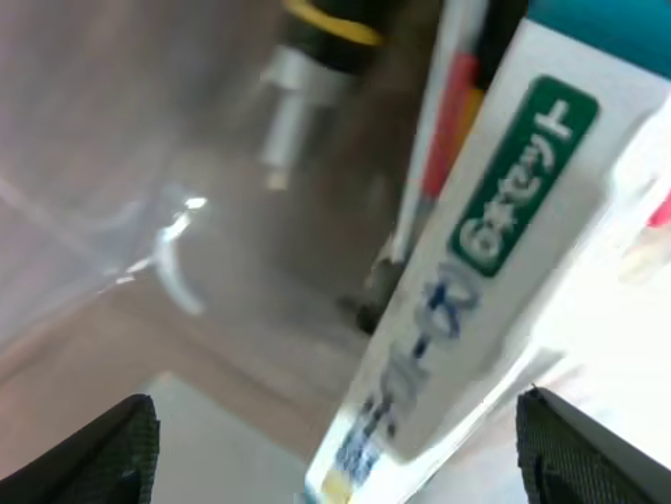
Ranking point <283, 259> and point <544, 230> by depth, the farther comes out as point <283, 259>.
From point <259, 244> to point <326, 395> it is 7 cm.
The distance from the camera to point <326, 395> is 20 cm.
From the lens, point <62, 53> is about 16 cm away.
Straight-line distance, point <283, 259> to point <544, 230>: 12 cm.
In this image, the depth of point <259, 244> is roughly 18 cm.
